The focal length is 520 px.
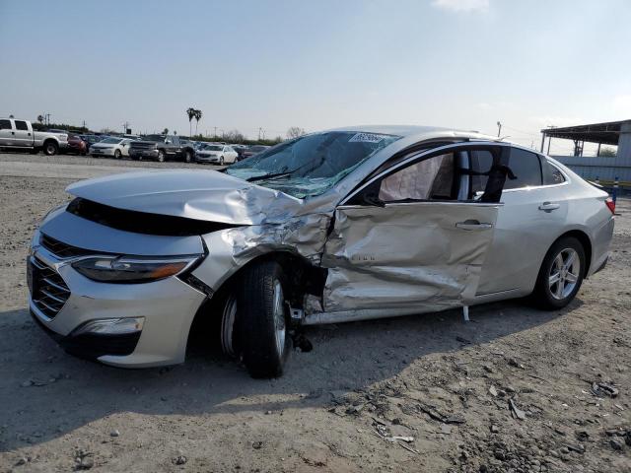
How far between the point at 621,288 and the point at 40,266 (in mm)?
6054

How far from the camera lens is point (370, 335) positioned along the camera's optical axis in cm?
412

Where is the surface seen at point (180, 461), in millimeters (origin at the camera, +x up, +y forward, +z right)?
(-1058, 2424, -632)

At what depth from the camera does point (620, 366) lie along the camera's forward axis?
155 inches

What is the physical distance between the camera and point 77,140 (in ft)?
98.8

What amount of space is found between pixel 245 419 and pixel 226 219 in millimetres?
1152

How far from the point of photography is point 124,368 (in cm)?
284

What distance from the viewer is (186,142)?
35031 millimetres

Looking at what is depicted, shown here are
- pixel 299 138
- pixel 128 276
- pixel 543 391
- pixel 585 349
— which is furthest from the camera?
pixel 299 138

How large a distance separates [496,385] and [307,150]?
245 centimetres

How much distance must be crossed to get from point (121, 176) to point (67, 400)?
1.62 meters

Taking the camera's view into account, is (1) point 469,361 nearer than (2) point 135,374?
No

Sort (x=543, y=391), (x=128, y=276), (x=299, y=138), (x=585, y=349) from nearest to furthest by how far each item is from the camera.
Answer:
(x=128, y=276)
(x=543, y=391)
(x=585, y=349)
(x=299, y=138)

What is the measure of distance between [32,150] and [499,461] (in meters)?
30.6

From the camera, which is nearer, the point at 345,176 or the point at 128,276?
the point at 128,276

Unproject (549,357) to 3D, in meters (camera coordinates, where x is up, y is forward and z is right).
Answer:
(-0.94, 4.01, 1.82)

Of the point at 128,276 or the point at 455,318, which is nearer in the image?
the point at 128,276

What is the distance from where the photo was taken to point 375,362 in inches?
145

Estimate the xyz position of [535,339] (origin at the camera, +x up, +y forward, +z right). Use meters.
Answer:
(-0.87, 4.34, 1.85)

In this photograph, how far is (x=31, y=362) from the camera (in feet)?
10.7

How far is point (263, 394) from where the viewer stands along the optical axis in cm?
310

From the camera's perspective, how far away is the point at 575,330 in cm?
459

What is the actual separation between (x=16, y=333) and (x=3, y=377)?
67 centimetres
